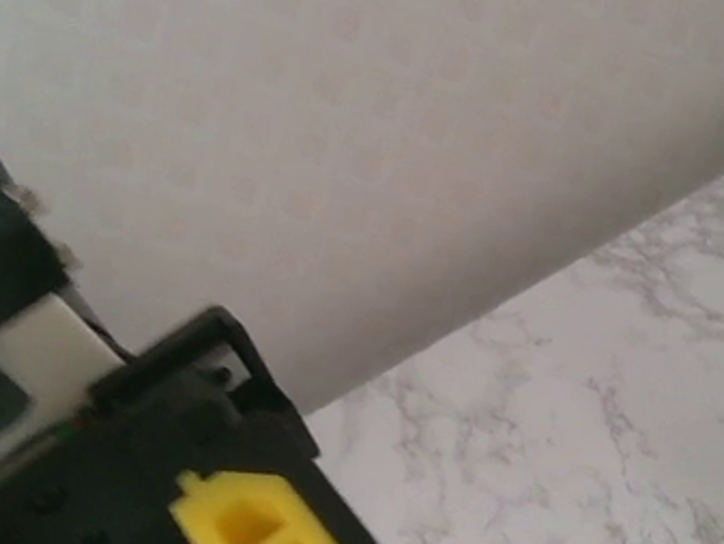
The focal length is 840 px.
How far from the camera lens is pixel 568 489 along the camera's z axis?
55.6 centimetres

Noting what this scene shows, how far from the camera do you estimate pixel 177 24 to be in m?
0.630

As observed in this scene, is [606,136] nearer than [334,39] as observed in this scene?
No

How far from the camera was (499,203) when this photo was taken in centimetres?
77.7

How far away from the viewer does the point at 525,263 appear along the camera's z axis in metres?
0.814

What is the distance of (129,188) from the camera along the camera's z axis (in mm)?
674

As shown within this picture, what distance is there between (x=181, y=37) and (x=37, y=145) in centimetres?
13.1

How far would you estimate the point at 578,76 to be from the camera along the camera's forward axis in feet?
2.438

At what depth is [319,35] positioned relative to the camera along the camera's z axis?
66.4 cm

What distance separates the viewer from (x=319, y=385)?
81.0 cm

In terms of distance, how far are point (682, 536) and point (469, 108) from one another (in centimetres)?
39.8

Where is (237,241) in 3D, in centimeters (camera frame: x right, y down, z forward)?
(-10.3, -2.4, 71.9)

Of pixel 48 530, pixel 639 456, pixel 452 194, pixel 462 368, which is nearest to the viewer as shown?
pixel 48 530

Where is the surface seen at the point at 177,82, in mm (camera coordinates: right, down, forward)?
(-135, -139, 648)

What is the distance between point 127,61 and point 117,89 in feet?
0.072

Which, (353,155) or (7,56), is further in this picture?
(353,155)

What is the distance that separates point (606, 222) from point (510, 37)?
0.218 meters

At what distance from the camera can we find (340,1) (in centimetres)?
65.7

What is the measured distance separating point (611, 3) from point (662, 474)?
40.9 cm

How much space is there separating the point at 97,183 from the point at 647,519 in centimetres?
46.8

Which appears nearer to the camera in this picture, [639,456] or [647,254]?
[639,456]

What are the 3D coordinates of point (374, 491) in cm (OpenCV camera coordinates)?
(1.0, 16.9, 63.7)

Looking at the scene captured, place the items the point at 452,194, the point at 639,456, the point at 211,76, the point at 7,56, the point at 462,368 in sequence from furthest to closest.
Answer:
the point at 452,194 > the point at 462,368 > the point at 211,76 > the point at 7,56 > the point at 639,456
